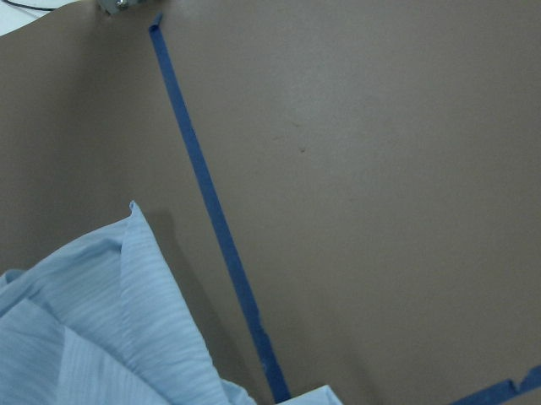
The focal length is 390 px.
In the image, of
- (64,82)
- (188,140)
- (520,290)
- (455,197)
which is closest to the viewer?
(520,290)

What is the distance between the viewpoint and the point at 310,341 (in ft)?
0.787

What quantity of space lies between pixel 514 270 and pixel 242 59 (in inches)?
9.77

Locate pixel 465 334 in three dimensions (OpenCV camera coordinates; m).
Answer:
(0.116, 0.080, 0.234)

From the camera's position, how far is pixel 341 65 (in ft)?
1.008

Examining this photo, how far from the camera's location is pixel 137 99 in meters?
0.314

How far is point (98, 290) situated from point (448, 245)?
23.3cm

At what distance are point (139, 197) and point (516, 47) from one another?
0.306 m

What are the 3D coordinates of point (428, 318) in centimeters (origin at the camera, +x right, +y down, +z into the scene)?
(9.6, 7.2, 23.9)

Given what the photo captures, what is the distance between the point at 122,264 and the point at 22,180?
0.111 meters

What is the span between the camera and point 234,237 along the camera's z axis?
268 mm

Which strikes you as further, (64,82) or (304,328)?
(64,82)

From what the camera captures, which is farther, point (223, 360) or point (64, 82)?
point (64, 82)

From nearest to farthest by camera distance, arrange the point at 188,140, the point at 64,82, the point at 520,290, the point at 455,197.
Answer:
the point at 520,290, the point at 455,197, the point at 188,140, the point at 64,82

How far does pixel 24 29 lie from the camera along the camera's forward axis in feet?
1.148

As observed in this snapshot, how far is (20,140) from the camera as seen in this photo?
311 mm

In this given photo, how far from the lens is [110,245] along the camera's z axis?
0.272m

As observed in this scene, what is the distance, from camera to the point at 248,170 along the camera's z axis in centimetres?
28.4

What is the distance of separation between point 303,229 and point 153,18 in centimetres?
22.9

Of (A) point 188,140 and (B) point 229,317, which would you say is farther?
(A) point 188,140

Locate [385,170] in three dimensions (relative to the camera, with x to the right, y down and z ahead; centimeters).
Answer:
(8.0, -2.1, 27.4)

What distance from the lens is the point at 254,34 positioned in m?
0.326

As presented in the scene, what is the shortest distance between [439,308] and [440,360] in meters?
0.030
